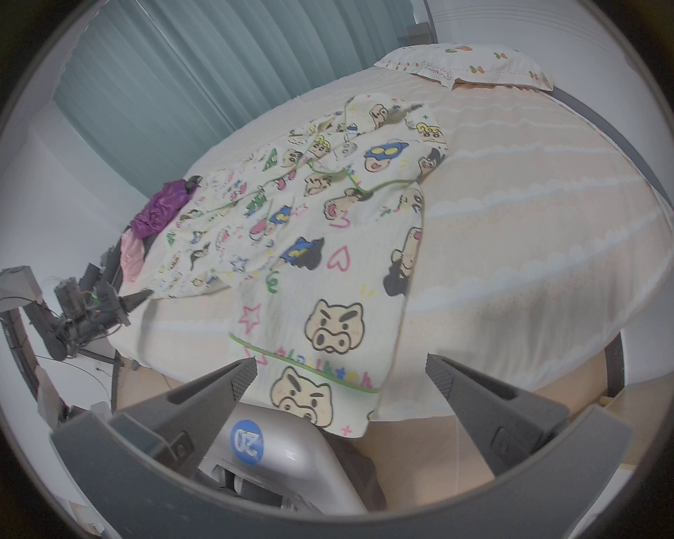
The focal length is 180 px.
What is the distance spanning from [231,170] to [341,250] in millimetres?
470

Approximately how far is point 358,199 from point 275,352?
0.157 metres

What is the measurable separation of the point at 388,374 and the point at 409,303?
0.051 m

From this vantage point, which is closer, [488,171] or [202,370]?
[488,171]

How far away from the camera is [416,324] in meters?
0.115

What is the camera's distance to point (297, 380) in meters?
0.119

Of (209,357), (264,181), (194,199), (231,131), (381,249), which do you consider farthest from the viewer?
(231,131)

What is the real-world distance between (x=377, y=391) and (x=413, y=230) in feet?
0.386

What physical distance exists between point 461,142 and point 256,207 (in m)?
0.304

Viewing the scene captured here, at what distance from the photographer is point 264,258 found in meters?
0.193

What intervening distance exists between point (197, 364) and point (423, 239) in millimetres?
280

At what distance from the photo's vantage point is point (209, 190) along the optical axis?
41.5 cm

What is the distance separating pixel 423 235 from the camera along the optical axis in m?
0.141

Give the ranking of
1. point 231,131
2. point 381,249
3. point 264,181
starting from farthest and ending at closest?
point 231,131, point 264,181, point 381,249

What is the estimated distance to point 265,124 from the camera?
25.89 inches

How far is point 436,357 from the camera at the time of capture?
0.084 metres

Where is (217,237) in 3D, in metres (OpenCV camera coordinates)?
(-0.197, -0.054, 0.267)

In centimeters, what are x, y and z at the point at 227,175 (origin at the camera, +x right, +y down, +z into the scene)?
(-28.5, -24.6, 39.9)

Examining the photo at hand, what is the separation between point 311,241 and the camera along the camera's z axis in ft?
0.563

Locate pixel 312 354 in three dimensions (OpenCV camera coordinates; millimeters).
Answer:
(-16, 60, 122)

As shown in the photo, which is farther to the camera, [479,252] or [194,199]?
[194,199]

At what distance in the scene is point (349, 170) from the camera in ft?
0.620

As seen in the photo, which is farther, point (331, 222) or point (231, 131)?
point (231, 131)
